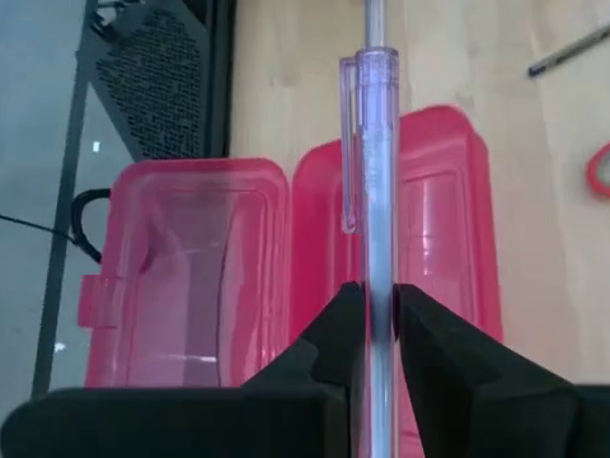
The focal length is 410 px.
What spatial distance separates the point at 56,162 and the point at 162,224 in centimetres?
152.8

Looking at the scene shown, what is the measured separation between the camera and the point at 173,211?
33.7 cm

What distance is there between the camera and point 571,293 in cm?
24.9

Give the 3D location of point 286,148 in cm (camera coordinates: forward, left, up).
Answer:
(34.5, 1.4, 6.7)

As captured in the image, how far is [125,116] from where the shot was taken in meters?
0.779

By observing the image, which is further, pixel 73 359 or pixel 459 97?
pixel 73 359

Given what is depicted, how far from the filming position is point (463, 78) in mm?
307

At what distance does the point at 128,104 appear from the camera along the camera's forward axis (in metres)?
0.782

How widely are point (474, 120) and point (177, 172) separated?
0.756 feet

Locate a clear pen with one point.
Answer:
(372,191)

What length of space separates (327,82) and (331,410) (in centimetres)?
33.6

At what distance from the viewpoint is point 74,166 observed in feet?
5.174

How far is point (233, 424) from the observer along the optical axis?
0.037 m

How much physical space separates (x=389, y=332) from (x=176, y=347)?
251mm

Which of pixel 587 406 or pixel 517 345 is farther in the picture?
pixel 517 345

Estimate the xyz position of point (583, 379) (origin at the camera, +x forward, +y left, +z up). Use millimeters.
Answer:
(236, -173, -94)

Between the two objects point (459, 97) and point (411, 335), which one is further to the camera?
point (459, 97)

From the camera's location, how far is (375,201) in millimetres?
95
